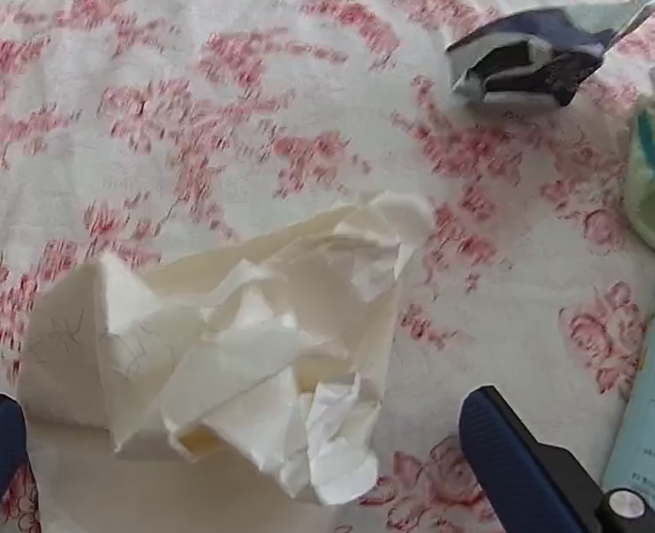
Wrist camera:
[request] depth of the spot at x=88, y=503
(in inches) Just the number.
[reply] 3.8
[request] Is it more than 11 in from the camera to the spot at x=190, y=182? Reply YES or NO.
[reply] NO.
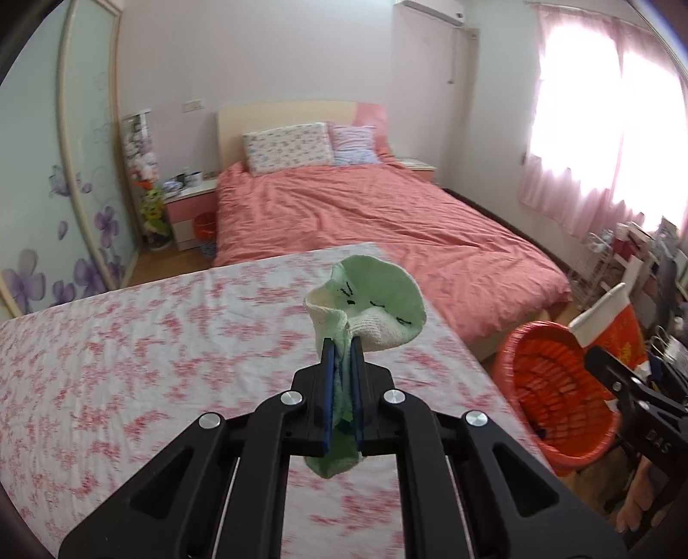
[request] depth of the spot at x=144, y=139
(in inches) Just the number.
[reply] 53.4
[request] Is it more than 100 in from the camera to the spot at x=382, y=181? Reply YES or NO.
[reply] NO.
